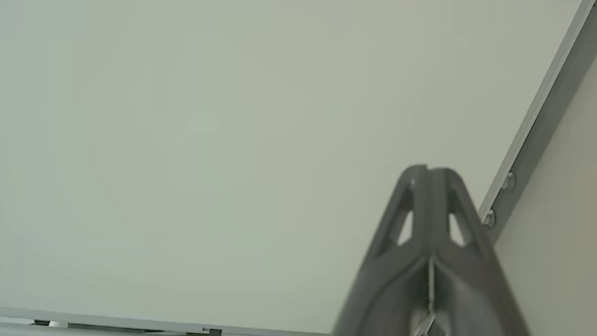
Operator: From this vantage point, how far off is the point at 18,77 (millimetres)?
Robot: About 705 mm.
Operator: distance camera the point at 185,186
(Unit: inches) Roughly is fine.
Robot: The camera is 32 in from the point at 185,186.
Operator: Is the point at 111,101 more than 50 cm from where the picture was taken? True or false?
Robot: True
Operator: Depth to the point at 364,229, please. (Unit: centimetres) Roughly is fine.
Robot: 86 cm or so.
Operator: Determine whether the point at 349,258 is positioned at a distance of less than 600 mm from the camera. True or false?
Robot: False
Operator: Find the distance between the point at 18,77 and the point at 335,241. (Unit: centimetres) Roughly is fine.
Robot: They're about 50 cm apart.
